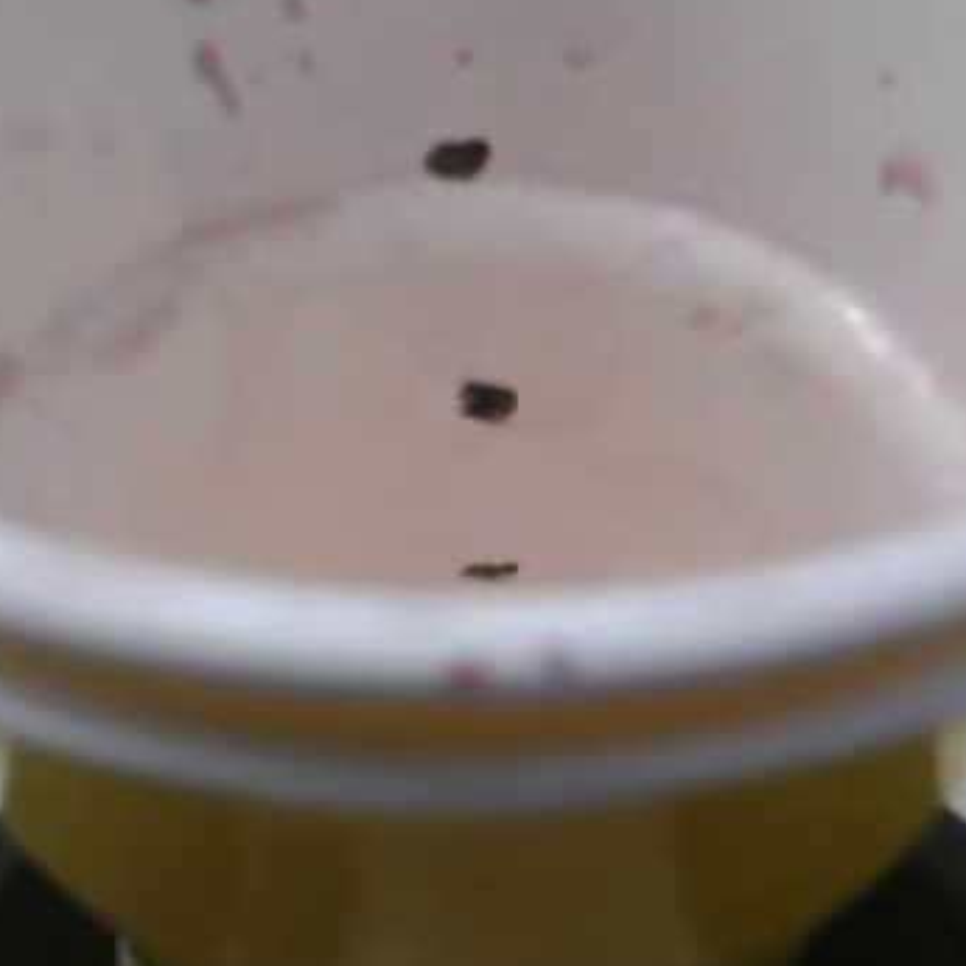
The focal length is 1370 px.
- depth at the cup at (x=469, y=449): 10.6 centimeters
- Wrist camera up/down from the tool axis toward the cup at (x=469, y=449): up
